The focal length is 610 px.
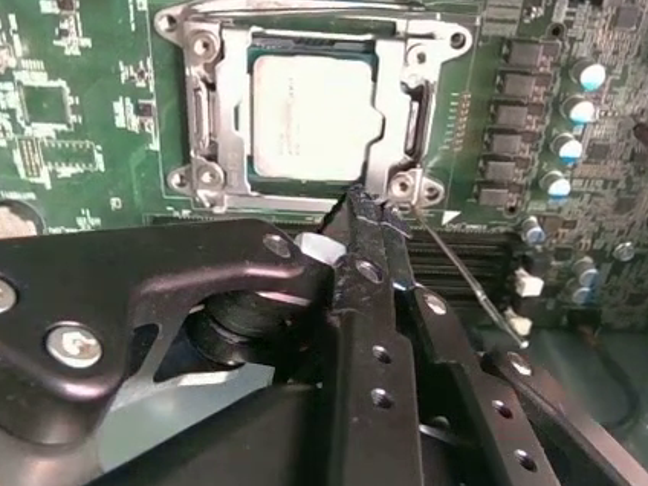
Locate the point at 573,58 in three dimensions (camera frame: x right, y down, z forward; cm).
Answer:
(8.3, -6.1, 20.4)

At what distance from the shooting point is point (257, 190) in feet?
0.74

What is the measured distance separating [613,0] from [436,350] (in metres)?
0.13

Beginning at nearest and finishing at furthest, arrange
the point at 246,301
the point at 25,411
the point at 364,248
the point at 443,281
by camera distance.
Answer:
the point at 25,411 → the point at 246,301 → the point at 364,248 → the point at 443,281

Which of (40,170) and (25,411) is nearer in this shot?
(25,411)

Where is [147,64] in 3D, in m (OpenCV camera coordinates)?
(-0.059, -0.060, 0.205)

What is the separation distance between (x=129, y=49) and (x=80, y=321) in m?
0.15

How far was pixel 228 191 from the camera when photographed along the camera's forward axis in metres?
0.22

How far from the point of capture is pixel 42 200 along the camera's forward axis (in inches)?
9.08

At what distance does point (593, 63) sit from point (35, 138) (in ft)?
0.63

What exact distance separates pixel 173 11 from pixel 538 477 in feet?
0.57

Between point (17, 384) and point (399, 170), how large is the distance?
0.567ft

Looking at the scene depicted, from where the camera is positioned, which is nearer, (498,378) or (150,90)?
(498,378)

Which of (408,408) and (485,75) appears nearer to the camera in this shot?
(408,408)

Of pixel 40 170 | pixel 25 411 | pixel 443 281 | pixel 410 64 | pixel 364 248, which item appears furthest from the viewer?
pixel 443 281

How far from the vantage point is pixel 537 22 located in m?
0.20

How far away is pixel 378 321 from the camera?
102mm

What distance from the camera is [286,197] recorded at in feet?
0.74

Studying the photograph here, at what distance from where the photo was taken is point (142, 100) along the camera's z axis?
0.21 metres

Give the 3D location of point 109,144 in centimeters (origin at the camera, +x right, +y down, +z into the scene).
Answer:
(-7.7, -3.5, 21.9)

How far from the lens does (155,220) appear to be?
0.773ft

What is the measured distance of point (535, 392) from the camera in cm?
10.9

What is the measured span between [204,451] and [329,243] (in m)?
0.07
